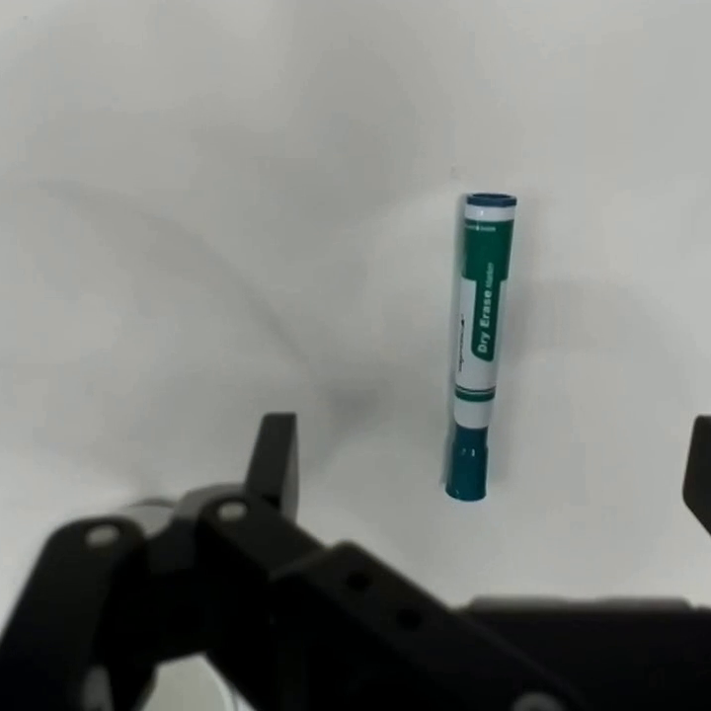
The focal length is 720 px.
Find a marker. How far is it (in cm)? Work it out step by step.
Pixel: (483, 336)
Edge pixels: (457, 499), (489, 193)
Size in the image = √((489 - 457)² + (499 - 193)²) = 308 px
Real size ≈ 13.0 cm
Distance from the camera = focal length × real size / size in the image = 720 × 13.0 / 308 = 30.4 cm
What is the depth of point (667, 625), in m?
0.093
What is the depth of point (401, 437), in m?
0.314
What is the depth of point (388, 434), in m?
0.314
